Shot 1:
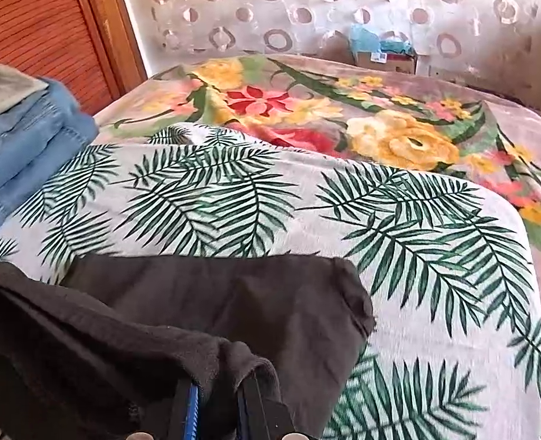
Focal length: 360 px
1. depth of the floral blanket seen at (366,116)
972 millimetres
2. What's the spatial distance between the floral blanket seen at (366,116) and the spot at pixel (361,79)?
271 millimetres
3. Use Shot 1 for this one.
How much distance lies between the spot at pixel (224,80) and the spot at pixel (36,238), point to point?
970 millimetres
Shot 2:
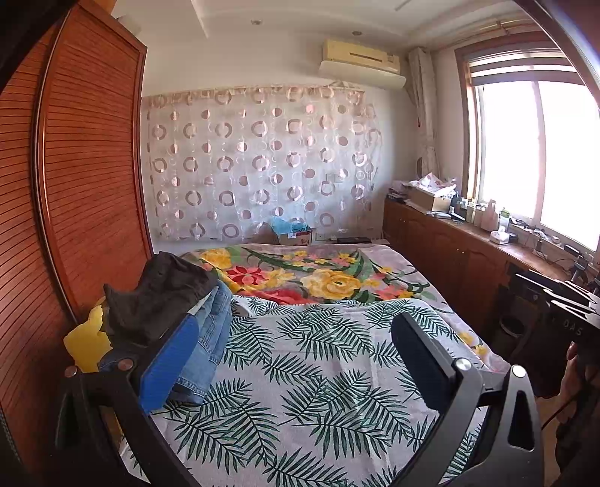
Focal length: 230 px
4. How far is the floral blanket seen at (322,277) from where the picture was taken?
1175 millimetres
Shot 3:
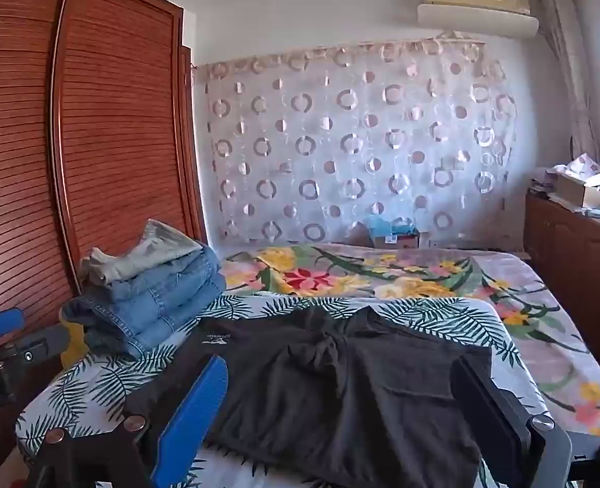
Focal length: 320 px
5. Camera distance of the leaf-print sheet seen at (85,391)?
280 millimetres
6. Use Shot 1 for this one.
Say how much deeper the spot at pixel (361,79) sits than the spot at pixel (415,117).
199 millimetres
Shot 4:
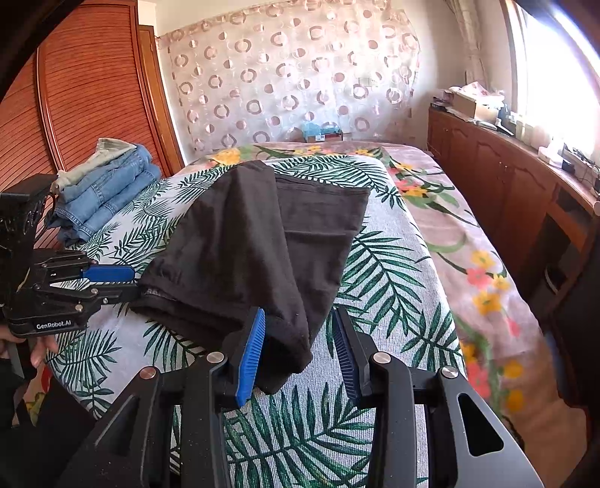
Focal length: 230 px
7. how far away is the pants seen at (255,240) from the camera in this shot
223 millimetres
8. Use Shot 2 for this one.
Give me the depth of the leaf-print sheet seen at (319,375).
353 millimetres
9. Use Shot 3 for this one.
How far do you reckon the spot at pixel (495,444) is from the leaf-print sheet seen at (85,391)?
398 millimetres
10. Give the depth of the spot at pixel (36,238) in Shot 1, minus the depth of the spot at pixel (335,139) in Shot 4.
-1303 millimetres
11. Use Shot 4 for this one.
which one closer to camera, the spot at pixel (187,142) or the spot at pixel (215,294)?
the spot at pixel (215,294)
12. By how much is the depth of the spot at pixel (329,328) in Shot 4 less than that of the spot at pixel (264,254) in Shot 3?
1224 millimetres
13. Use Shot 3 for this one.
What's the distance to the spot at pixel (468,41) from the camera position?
1567 millimetres
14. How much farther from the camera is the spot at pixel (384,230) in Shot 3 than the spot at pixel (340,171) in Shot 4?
1546 millimetres
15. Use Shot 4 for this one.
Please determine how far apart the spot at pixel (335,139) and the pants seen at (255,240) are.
1696 millimetres
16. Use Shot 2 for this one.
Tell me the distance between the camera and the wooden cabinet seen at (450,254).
1348 millimetres
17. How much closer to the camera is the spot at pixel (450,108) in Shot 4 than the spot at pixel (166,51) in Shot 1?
883 millimetres
